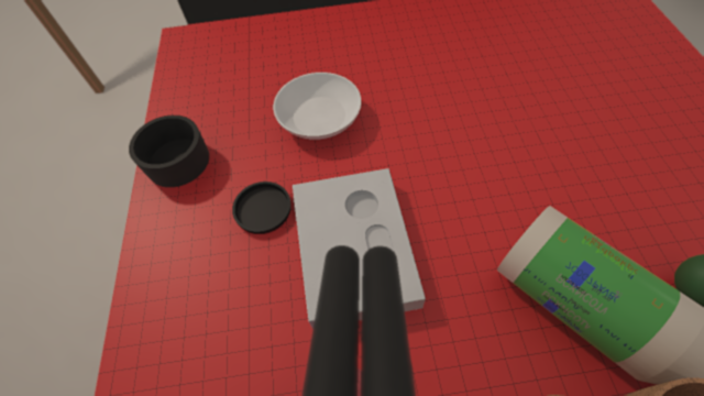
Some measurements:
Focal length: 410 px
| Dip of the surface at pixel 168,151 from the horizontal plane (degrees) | 0 deg |
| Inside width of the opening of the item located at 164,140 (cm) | 6 cm |
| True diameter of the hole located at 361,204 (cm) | 3 cm |
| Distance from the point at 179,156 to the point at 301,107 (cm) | 14 cm |
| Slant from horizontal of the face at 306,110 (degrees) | 0 deg |
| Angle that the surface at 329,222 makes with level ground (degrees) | 0 deg |
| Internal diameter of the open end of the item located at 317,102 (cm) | 9 cm |
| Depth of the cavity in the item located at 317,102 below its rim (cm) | 2 cm |
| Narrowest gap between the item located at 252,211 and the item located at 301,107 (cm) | 5 cm |
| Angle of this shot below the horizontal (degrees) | 58 deg |
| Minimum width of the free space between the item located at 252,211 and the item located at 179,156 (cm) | 5 cm |
